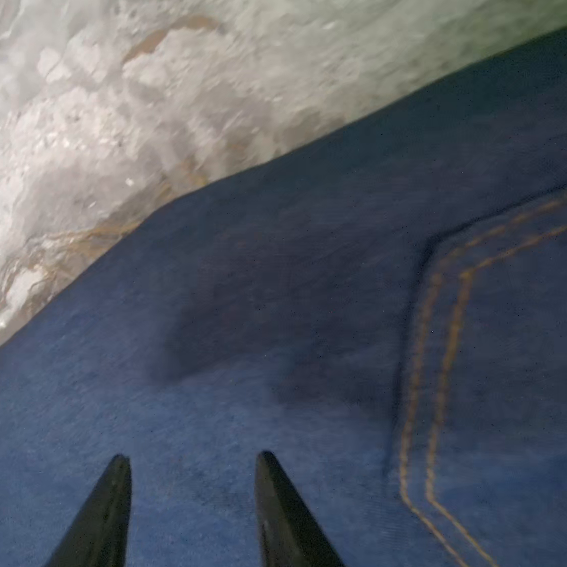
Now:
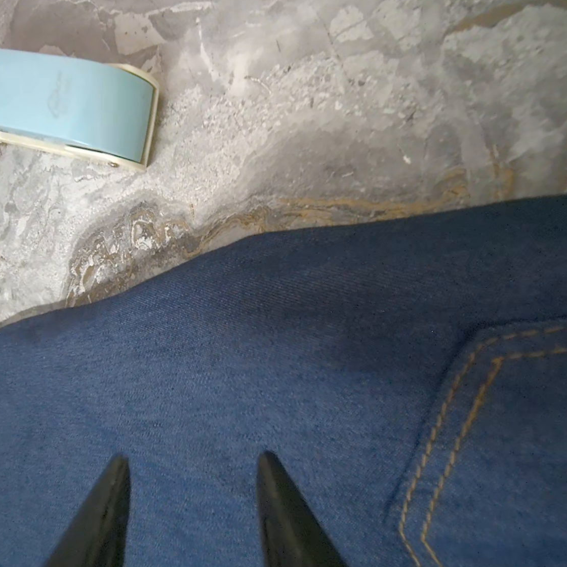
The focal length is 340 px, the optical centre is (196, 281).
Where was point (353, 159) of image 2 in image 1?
[92, 189]
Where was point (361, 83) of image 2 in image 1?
[77, 118]
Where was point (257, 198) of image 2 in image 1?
[33, 241]
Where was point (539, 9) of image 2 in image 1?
[178, 32]
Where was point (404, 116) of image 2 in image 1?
[115, 143]
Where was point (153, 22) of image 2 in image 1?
out of view
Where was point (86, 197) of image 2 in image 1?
out of view
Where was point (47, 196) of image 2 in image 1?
out of view
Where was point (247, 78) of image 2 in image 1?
out of view
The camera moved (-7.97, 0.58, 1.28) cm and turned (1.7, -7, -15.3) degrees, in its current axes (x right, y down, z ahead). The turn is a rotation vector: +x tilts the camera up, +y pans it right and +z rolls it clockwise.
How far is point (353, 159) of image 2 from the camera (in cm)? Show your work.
Match in image 1: (92, 189)
Lens distortion: small, but non-square pixels can throw off triangulation
Estimated depth ≈ 13.7 cm
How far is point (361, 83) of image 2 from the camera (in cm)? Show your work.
Match in image 1: (77, 118)
Lens distortion: small, but non-square pixels can throw off triangulation
Estimated depth ≈ 13.4 cm
